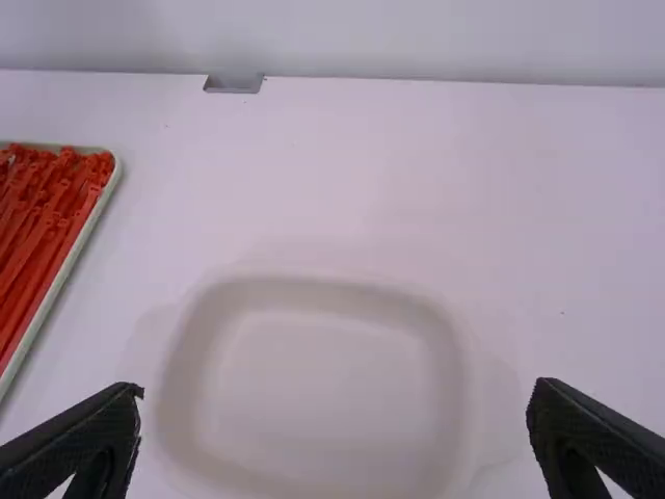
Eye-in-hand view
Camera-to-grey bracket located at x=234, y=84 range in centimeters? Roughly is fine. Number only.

46

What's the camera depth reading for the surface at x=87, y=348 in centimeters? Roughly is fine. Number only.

30

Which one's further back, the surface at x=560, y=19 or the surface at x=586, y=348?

surface at x=560, y=19

